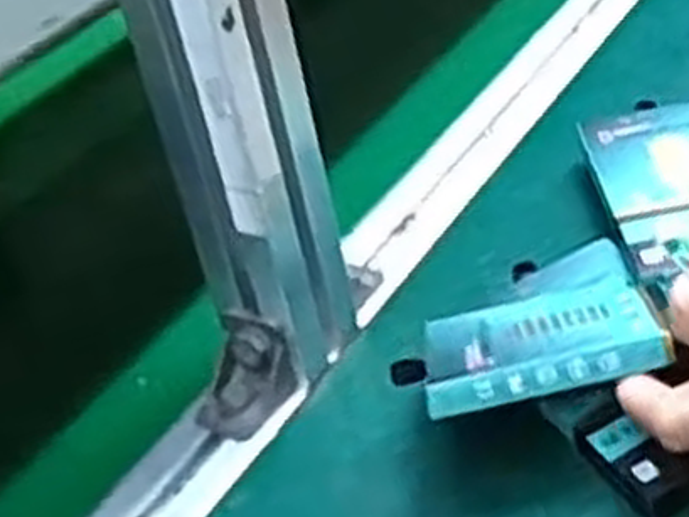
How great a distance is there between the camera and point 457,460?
1.624 ft

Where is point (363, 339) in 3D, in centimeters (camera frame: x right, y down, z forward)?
(0.9, 3.5, 56.2)

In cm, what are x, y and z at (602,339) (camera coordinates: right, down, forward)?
(9.3, 3.0, 44.6)

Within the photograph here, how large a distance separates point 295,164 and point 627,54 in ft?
0.998

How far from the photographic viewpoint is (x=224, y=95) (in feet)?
1.502

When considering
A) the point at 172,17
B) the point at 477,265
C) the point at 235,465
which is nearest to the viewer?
the point at 172,17

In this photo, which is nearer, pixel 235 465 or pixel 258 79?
pixel 258 79

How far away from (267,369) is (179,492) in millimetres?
58

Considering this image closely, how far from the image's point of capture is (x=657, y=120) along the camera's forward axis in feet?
2.002

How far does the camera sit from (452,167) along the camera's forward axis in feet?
2.183

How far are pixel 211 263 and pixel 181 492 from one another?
89mm

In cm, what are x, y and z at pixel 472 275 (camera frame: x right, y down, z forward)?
(5.9, 0.8, 58.1)

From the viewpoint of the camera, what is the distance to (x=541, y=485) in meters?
0.471

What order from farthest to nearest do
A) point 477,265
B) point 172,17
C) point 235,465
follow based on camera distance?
point 477,265 → point 235,465 → point 172,17

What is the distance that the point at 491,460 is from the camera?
48.9 cm

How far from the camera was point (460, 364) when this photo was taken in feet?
1.512

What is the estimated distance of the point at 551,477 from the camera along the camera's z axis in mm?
472

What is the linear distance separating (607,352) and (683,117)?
20.9 cm

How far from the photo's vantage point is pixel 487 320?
501 mm

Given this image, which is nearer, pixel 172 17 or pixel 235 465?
pixel 172 17

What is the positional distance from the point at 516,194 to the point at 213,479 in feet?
0.703

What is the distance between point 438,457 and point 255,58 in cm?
17.0
